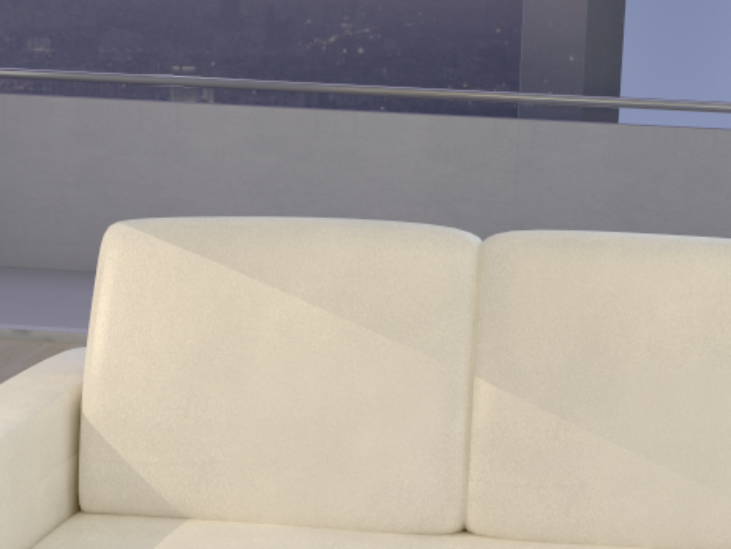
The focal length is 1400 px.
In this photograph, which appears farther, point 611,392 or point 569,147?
point 569,147

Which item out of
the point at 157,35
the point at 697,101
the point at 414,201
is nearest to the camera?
the point at 697,101

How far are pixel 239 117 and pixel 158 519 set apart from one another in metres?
3.84

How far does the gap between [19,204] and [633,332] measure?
446cm

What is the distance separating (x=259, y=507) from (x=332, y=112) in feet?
12.5

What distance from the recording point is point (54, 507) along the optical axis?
2.31 metres

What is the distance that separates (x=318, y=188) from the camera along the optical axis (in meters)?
6.00

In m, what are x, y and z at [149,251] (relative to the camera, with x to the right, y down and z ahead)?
(-0.36, -0.04, 2.38)

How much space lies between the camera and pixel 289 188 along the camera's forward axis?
6.02 m

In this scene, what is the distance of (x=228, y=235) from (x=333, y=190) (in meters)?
3.64

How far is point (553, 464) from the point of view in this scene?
2207 millimetres

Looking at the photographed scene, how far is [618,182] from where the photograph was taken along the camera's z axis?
4698mm

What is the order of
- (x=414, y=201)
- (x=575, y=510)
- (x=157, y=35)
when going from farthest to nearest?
1. (x=157, y=35)
2. (x=414, y=201)
3. (x=575, y=510)

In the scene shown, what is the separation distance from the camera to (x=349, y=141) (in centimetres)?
594

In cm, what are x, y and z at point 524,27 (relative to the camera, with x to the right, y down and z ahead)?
(53, -82, 466)

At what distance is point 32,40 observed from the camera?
928 centimetres

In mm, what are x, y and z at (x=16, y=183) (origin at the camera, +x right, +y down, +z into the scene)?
(-1481, -383, 6217)

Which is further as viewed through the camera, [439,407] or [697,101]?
[697,101]

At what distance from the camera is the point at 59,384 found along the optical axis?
7.85 feet

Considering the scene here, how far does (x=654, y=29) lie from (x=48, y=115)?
2.76 meters

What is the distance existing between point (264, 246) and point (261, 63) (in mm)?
7916

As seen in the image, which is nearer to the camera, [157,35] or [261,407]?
[261,407]

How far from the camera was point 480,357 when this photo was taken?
2.28 metres
